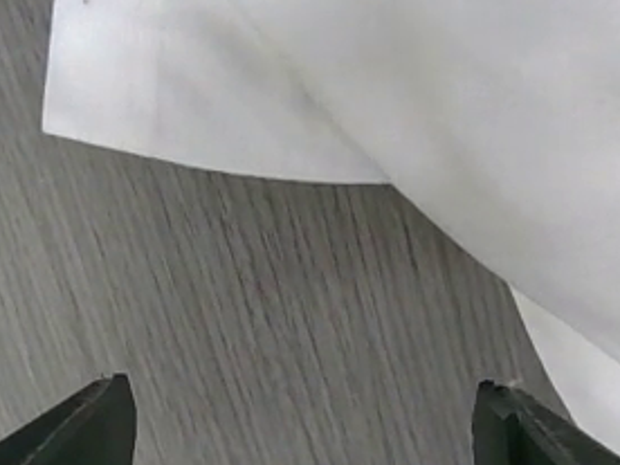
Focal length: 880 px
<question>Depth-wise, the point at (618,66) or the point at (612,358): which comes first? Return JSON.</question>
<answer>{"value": "point at (618,66)"}</answer>
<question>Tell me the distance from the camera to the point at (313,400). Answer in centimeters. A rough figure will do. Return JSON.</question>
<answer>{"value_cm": 22}</answer>
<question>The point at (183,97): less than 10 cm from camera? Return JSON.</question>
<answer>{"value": false}</answer>
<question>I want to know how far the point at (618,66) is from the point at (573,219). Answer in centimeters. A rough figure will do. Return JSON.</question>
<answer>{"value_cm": 3}</answer>
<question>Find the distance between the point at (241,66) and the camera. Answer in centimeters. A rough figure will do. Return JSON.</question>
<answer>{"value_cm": 20}</answer>
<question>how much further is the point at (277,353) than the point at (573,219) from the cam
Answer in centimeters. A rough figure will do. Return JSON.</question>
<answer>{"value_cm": 3}</answer>
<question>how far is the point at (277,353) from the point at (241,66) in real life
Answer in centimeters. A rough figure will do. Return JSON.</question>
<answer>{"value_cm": 7}</answer>
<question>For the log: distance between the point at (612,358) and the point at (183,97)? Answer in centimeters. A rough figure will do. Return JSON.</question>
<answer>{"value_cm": 12}</answer>
